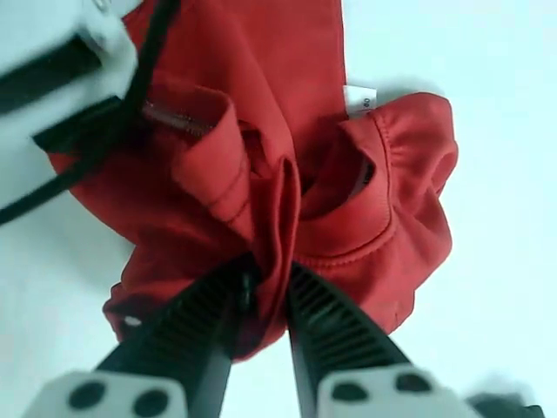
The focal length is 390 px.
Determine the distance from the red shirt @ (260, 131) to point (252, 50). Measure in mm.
approximately 45 mm

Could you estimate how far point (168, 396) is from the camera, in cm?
approximately 7.0 cm

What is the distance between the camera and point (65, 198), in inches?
approximately 7.7 in

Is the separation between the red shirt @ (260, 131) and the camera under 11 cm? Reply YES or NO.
NO

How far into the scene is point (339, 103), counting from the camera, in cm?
approximately 20.4 cm

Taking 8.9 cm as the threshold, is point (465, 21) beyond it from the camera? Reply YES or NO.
YES

